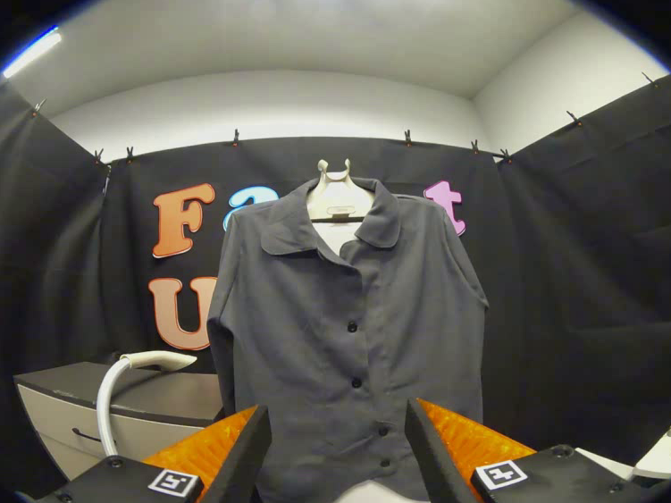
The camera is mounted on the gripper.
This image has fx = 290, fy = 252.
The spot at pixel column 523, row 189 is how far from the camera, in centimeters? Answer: 116.6 cm
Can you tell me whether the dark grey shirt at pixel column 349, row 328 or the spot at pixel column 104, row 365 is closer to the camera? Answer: the dark grey shirt at pixel column 349, row 328
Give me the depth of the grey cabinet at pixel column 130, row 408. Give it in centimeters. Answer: 33.4 cm
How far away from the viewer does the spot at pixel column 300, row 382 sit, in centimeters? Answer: 39.2 cm
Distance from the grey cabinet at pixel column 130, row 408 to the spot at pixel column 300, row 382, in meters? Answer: 0.314 m
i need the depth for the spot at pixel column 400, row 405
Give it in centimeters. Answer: 38.0 cm
